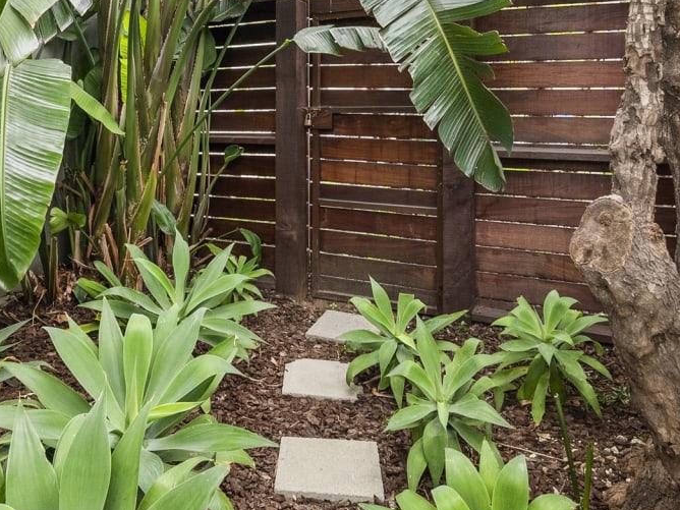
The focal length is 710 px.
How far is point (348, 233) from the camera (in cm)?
431.2
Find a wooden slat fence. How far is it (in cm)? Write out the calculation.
Pixel: (394, 166)
Edge pixels: (218, 181), (609, 130)
Size in pixels = √((609 - 218)² + (181 - 130)²) = 394 px
Real size ≈ 228.6 cm
Distance from the camera = focal length × real size / size in pixels = 710 × 228.6 / 394 = 411.9 cm
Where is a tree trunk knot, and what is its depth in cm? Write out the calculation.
Pixel: (604, 235)
Edge pixels: (589, 268), (619, 197)
Size in pixels = √((619 - 589)² + (268 - 197)²) = 77 px
Real size ≈ 21.3 cm
Distance from the camera = focal length × real size / size in pixels = 710 × 21.3 / 77 = 196.4 cm
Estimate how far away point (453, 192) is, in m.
3.892
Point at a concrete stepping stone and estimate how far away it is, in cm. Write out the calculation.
Pixel: (329, 470)
Edge pixels: (275, 464), (384, 477)
Size in pixels = √((384 - 275)² + (477 - 464)²) = 110 px
Real size ≈ 40.3 cm
Distance from the camera = focal length × real size / size in pixels = 710 × 40.3 / 110 = 260.1 cm
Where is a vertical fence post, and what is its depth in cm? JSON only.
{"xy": [291, 152], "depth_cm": 427.7}
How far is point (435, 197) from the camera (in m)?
4.018
